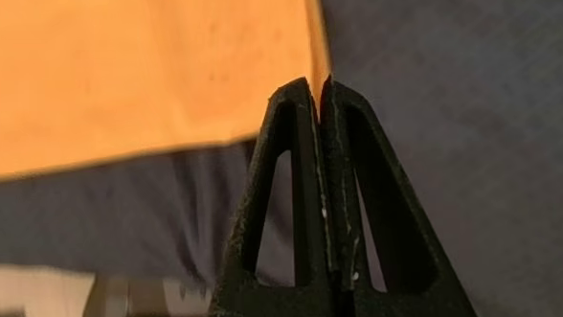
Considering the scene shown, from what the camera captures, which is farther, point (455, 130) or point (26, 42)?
point (26, 42)

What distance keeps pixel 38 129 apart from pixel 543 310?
28.4cm

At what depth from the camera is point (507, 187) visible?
25.4 cm

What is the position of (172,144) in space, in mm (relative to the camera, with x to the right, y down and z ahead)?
(-56, -8, 318)

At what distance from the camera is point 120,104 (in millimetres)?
329

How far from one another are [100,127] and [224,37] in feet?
0.32

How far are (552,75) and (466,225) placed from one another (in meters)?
0.07

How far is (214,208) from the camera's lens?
32.2cm

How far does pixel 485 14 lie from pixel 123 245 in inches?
9.57

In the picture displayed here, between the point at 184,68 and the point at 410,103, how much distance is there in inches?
4.46

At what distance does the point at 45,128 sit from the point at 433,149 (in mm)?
225

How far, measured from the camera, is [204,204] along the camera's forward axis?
32.3 cm

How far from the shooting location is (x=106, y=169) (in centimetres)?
35.0

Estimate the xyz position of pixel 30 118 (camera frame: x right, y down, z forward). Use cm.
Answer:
(-14.9, -2.4, 36.2)

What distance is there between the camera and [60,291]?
1102 mm

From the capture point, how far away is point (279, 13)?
10.75 inches

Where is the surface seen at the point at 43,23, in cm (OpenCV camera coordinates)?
(-13.4, -7.6, 34.0)

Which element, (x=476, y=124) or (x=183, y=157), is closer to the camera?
(x=476, y=124)

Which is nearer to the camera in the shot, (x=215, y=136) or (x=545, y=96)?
(x=545, y=96)

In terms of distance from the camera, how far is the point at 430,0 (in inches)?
9.71

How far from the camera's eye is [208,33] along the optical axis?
0.960 ft
